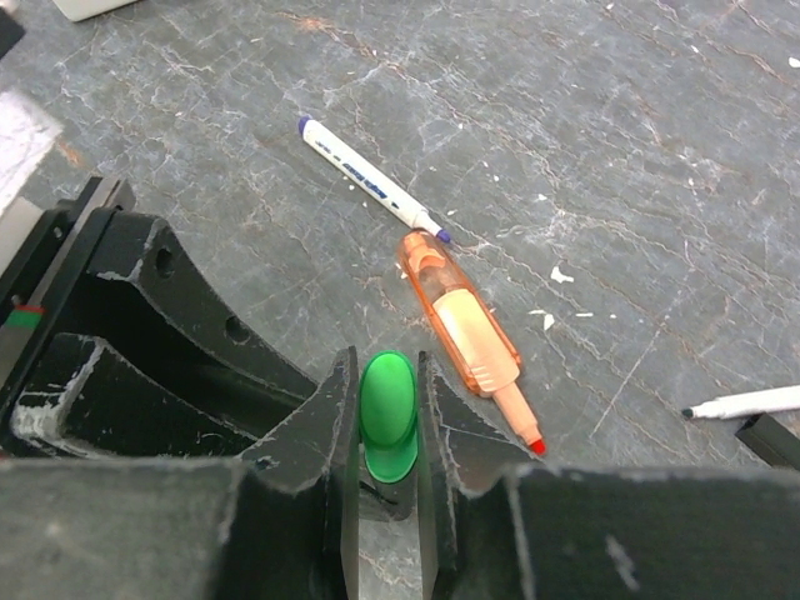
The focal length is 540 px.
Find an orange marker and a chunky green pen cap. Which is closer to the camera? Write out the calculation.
Orange marker: at (483, 353), depth ≈ 22.4 cm
Chunky green pen cap: at (386, 384), depth ≈ 14.7 cm
Comparison: 14.7 < 22.4
Answer: chunky green pen cap
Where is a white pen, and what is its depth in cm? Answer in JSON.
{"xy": [386, 193], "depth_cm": 26.1}
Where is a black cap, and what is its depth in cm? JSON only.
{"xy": [763, 434], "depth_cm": 21.3}
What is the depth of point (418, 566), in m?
0.204
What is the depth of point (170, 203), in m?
0.277
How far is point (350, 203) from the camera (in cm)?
27.0
